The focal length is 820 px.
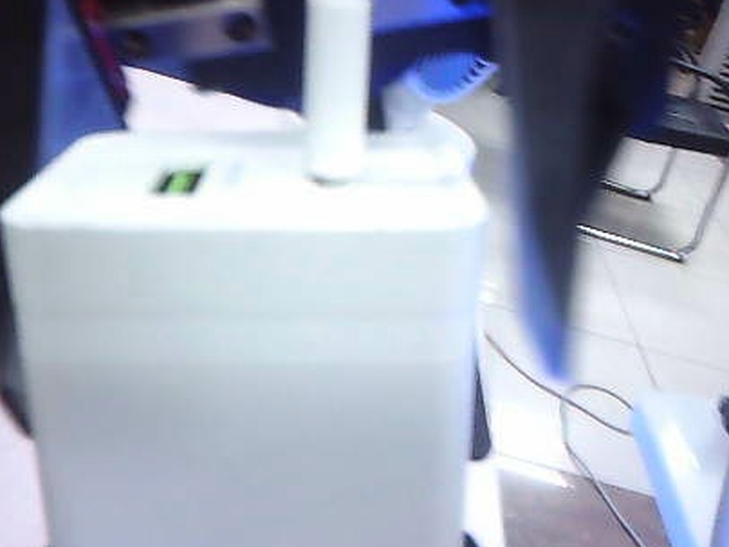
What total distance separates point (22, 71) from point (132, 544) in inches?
2.94

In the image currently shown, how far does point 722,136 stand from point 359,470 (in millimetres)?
2729

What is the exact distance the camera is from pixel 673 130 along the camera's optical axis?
97.68 inches

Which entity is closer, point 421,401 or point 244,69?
point 421,401

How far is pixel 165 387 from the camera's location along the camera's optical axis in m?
0.077

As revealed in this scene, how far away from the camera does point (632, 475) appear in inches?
65.58

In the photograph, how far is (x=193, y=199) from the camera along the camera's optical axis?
78 millimetres

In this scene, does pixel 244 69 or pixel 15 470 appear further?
pixel 15 470

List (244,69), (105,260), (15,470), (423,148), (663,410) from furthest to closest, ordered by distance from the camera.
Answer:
(663,410) → (15,470) → (244,69) → (423,148) → (105,260)

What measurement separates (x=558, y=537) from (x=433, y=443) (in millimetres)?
1507

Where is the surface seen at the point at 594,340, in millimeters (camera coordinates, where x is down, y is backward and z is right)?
(163, -2052, 566)

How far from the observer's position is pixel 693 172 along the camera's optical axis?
3382mm

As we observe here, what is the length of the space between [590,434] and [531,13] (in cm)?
171.6

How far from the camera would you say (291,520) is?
83mm

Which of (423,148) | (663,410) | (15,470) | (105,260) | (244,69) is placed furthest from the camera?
(663,410)

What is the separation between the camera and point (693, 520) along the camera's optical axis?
50.1cm

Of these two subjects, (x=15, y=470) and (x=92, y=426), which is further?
(x=15, y=470)

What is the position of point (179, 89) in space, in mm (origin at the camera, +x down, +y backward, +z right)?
(-205, -895, -206)

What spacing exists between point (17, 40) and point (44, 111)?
0.012 meters

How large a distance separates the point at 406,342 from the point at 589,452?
5.616 ft

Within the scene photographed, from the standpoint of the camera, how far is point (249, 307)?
75 millimetres

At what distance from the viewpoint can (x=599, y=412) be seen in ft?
5.941

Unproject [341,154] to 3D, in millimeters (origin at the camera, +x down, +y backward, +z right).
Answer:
(-12, -82, -2)
